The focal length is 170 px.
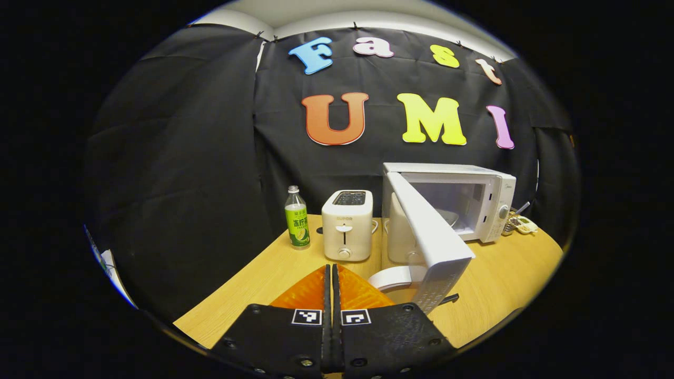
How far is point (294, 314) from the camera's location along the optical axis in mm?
62

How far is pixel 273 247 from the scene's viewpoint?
45.4cm

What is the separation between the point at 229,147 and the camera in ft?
1.939

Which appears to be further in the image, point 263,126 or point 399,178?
point 263,126

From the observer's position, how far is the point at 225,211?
0.611 metres

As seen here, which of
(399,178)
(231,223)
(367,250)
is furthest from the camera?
(231,223)

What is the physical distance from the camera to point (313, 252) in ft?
1.440

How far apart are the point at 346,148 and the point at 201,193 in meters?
0.654

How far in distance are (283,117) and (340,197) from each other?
21.20 inches

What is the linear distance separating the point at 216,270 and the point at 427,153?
3.830ft

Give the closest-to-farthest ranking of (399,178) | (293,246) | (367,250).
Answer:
(399,178)
(367,250)
(293,246)

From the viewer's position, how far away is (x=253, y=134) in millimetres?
678

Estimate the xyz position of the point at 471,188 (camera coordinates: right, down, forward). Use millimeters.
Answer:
(417, -12, 391)

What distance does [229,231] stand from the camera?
0.628 meters

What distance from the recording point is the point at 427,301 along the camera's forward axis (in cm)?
9.3

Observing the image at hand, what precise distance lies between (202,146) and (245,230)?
0.470 metres

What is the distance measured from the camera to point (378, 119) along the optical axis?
2.195 feet

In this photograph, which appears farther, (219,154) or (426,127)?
(426,127)

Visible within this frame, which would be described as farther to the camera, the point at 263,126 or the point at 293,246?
the point at 263,126

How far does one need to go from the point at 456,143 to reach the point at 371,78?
0.548 meters

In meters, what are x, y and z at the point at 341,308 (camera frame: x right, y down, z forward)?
(0.004, 0.076, 0.075)

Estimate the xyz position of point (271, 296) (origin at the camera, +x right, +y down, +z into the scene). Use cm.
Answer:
(-13.1, 24.7, 26.7)

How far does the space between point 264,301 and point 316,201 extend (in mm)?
567
